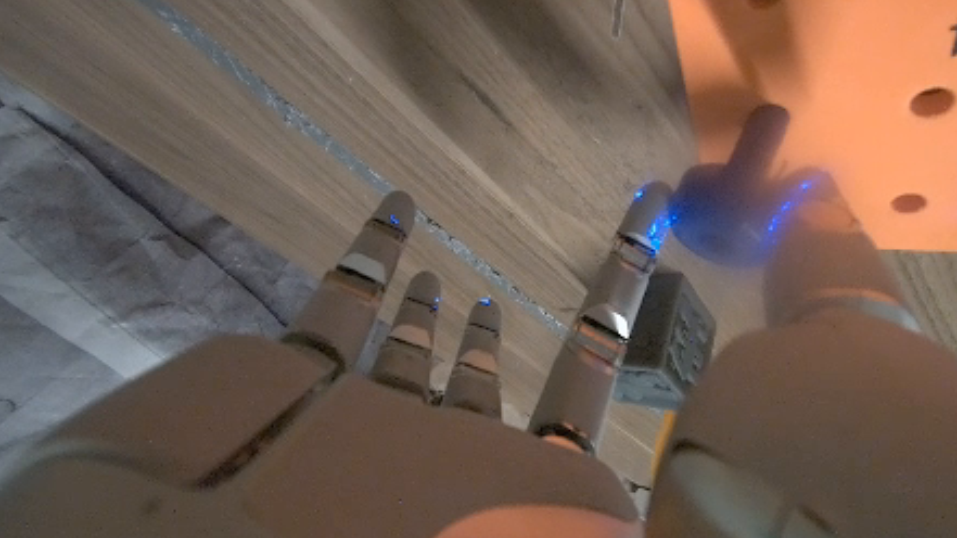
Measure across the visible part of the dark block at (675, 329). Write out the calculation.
Actual size ≈ 6.3 cm
Edges: (651, 405), (690, 286)
Size in the image = √((690 − 651)² + (405 − 286)²) = 125 px
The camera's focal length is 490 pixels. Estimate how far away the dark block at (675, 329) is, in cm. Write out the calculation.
Distance from the camera = focal length × actual size ÷ size in the image = 490 × 6.3 ÷ 125 = 24.7 cm
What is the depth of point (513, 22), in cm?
16.7
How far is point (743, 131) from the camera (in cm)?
14.4
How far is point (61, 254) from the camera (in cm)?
38.7
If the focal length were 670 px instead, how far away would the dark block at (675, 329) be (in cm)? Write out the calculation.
Distance from the camera = focal length × actual size ÷ size in the image = 670 × 6.3 ÷ 125 = 33.8 cm
